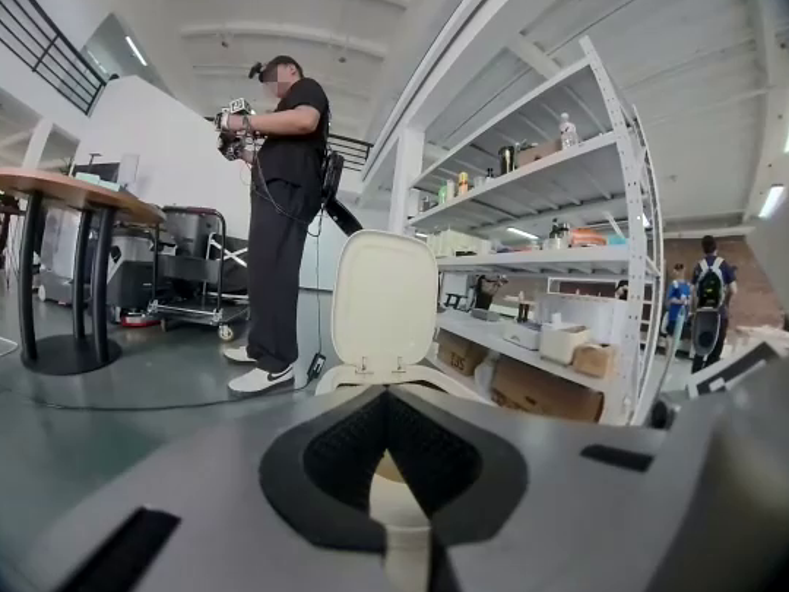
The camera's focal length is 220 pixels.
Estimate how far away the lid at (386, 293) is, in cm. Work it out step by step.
Physical size: about 23.1 cm
Endpoints: (376, 368), (395, 234)
Size in pixels = sqrt((395 - 376)^2 + (368 - 234)^2) = 135 px
Depth = focal length * physical size / size in pixels = 220 * 23.1 / 135 = 37.6 cm
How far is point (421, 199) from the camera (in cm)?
219.2
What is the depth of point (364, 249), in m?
0.363
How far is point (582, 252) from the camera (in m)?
0.617
